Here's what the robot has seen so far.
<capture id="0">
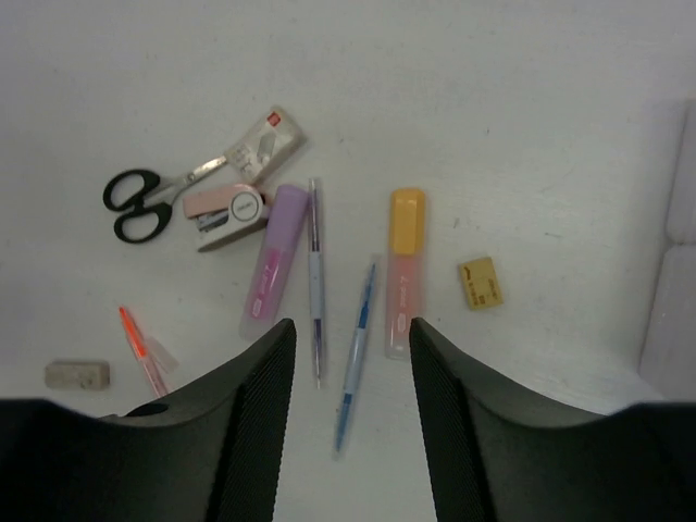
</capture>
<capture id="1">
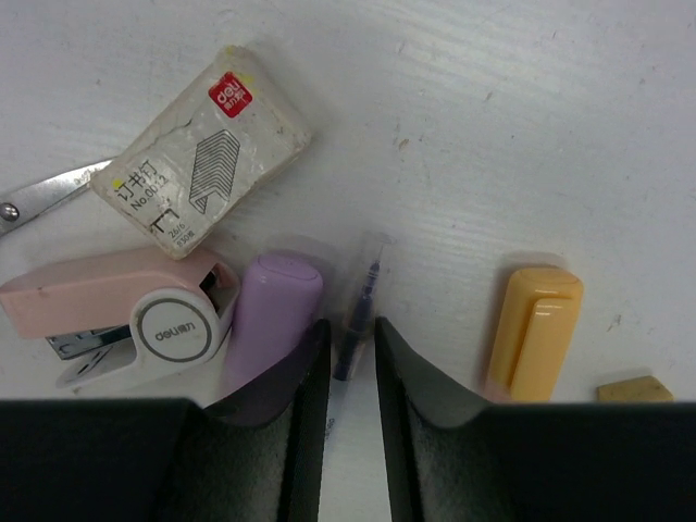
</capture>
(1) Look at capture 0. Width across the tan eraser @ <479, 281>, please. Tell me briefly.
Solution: 23mm or so.
